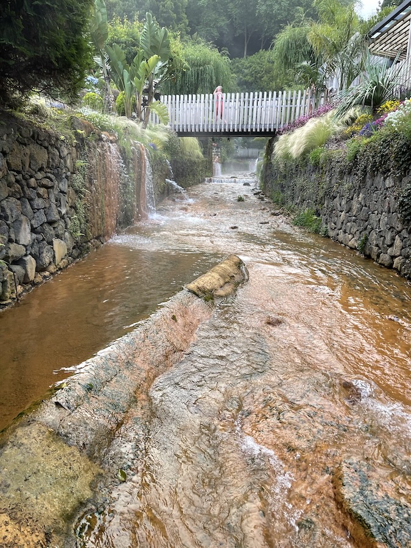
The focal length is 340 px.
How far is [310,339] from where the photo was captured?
10.5ft

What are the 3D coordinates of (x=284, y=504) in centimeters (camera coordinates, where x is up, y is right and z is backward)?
(-109, 37, -162)

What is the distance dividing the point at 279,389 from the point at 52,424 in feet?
4.91

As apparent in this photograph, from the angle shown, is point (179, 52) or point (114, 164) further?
point (179, 52)

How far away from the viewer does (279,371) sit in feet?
8.82

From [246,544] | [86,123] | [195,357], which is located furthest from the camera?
[86,123]

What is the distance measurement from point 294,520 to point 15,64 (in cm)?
408

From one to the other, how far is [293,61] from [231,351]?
58.8ft

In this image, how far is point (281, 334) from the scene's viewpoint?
10.8ft

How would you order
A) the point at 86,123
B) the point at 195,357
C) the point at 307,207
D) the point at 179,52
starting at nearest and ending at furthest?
the point at 195,357, the point at 86,123, the point at 307,207, the point at 179,52

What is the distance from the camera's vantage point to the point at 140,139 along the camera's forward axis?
10.0m

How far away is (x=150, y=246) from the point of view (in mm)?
6105

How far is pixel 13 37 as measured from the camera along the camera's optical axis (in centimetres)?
283

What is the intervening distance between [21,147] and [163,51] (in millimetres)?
8394

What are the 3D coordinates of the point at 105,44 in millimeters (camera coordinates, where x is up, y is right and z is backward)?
(6434, -2795, -9602)

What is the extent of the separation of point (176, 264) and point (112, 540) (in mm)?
3800

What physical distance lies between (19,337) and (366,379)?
2774 millimetres

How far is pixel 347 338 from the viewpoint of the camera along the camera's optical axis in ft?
10.6

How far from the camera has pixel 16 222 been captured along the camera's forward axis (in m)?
3.62

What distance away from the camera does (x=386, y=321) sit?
3.55 meters

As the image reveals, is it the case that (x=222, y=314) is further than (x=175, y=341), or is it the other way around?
(x=222, y=314)

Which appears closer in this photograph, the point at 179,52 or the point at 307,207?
the point at 307,207

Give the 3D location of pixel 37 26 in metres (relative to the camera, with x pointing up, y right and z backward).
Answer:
(2.15, -1.46, -2.97)
